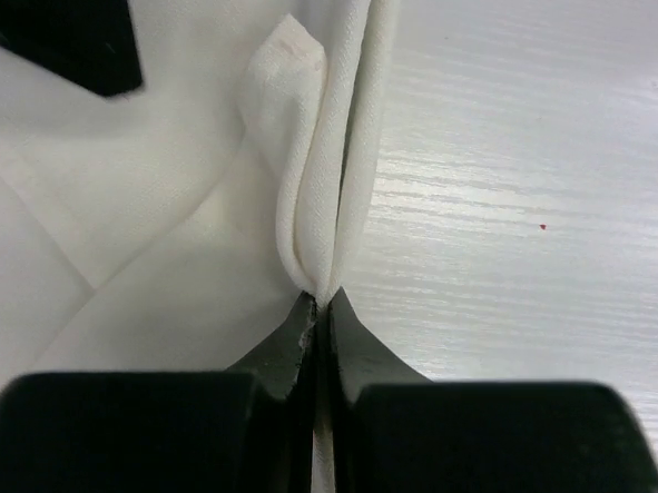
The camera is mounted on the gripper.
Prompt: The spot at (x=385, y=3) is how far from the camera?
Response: Roughly 15.7 cm

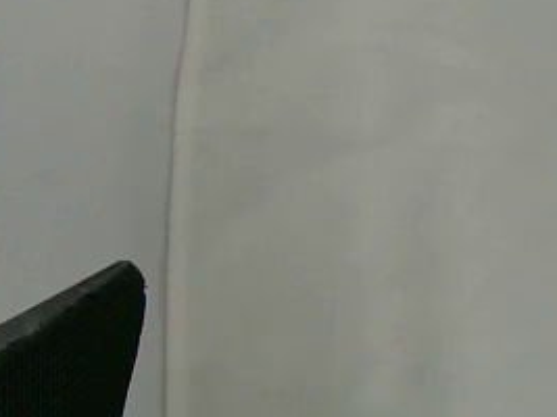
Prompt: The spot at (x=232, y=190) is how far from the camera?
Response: Roughly 40.5 cm

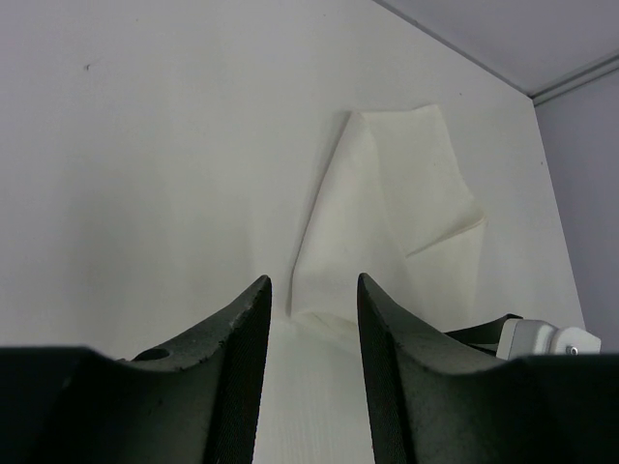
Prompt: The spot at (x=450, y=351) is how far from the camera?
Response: Roughly 7.7 cm

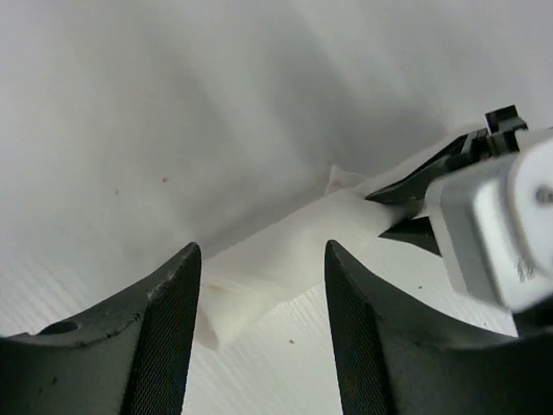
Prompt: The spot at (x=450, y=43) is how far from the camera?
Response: Roughly 33.9 cm

